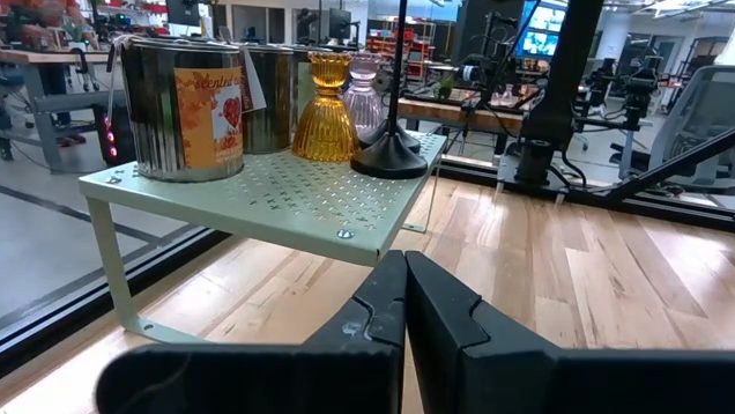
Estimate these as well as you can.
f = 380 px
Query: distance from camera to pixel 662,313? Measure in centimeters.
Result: 39.5 cm
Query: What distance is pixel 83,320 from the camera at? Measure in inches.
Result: 12.6 in
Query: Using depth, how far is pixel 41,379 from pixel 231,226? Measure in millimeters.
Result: 195 mm
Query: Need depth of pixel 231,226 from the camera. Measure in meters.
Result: 0.220 m
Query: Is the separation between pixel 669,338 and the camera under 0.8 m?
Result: Yes
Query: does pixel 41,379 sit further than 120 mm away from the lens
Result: Yes
